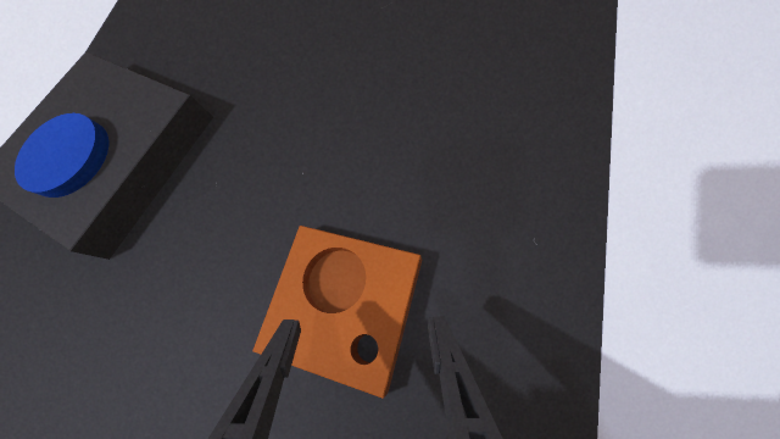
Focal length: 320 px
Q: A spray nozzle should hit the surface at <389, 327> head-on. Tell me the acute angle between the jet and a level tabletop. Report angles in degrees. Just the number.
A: 90
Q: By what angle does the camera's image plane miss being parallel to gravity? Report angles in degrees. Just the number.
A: 69
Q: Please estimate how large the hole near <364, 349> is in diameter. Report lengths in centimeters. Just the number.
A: 1.2
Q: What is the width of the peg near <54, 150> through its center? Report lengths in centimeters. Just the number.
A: 5.1
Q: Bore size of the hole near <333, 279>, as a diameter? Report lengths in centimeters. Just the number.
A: 3.1
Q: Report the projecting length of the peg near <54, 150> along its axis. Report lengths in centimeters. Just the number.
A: 0.8
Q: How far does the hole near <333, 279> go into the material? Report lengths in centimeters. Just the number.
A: 0.8
